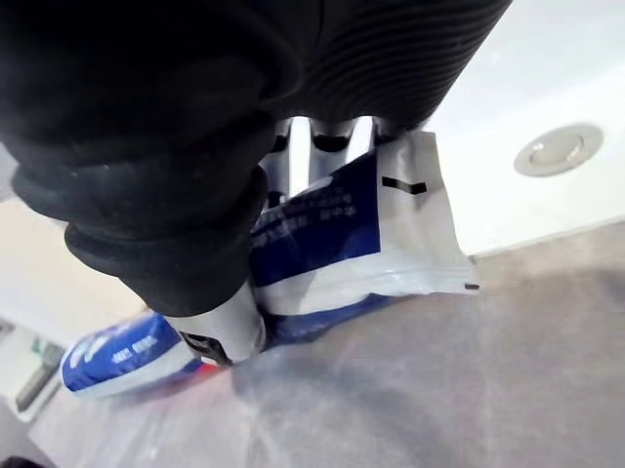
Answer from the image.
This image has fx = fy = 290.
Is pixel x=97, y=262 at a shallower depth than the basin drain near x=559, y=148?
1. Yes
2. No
1
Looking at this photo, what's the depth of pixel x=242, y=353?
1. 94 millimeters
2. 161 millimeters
1
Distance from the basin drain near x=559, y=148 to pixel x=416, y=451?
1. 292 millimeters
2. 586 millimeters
1
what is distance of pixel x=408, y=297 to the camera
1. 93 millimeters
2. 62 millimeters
1
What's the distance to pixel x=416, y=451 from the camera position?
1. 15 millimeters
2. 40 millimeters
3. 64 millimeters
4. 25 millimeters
3
